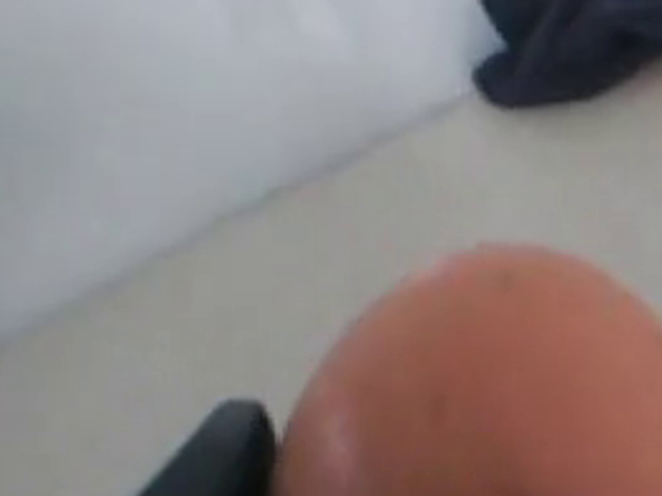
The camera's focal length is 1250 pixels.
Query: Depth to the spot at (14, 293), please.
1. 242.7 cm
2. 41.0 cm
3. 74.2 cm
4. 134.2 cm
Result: 3.
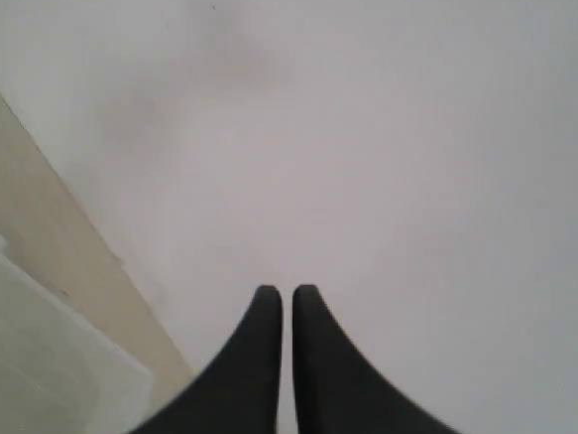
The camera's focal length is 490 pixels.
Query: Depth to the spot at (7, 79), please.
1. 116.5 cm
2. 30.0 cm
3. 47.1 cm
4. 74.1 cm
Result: 4.
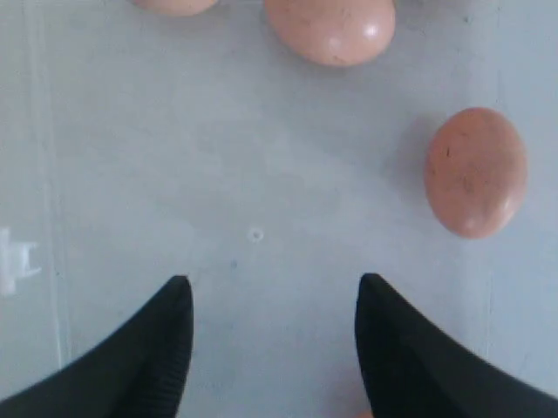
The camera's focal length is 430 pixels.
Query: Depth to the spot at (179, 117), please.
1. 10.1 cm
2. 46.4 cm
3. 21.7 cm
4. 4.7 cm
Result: 3.
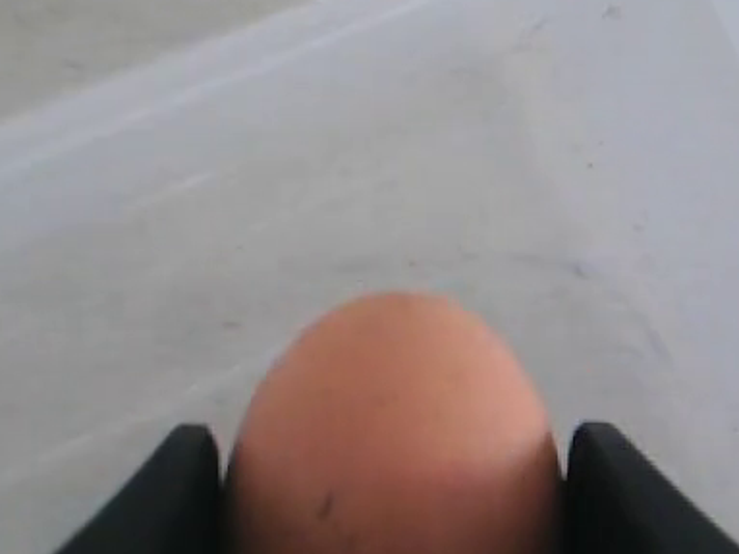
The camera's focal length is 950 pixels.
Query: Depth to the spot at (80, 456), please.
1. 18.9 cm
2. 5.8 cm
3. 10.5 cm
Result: 1.
